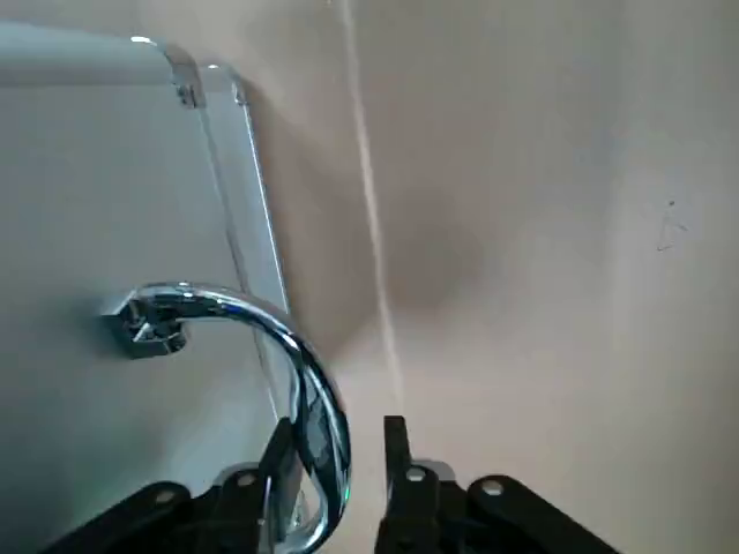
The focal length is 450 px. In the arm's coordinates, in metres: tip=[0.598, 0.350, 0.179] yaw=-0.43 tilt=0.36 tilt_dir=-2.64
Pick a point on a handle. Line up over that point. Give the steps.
Handle: at (147, 320)
Going straight down, the gripper lands at: (346, 435)
Error right in the image ≈ -0.058 m
Error up in the image ≈ 0.047 m
Image right, in the arm's axes = (cos(yaw), sin(yaw)) = (cos(-0.43), sin(-0.43)) = (0.909, -0.417)
Image up, in the arm's axes = (-sin(yaw), cos(yaw)) = (0.417, 0.909)
Move = error right × image right + error up × image up = -0.058 × (0.909, -0.417) + 0.047 × (0.417, 0.909) = (-0.033, 0.067) m
New position = tip + move = (0.598, 0.350) + (-0.033, 0.067) = (0.565, 0.417) m
Distance to move = √((-0.033)² + 0.067²) = 0.075 m
Lined up to begin with (within 0.02 m)? 0.075 ≥ 0.02, so no
